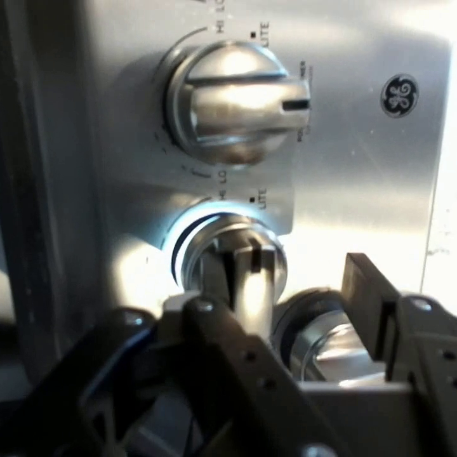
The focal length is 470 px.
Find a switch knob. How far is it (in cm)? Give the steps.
Pixel: (236, 103)
Edge pixels: (234, 164), (240, 42)
Size in pixels = sqrt((240 - 234)^2 + (164 - 42)^2) = 122 px
Physical size: about 3.9 cm
Distance from the camera = focal length * physical size / size in pixels = 470 * 3.9 / 122 = 15.0 cm
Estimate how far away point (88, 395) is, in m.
0.09
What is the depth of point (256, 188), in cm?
18.9
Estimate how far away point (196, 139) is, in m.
0.14
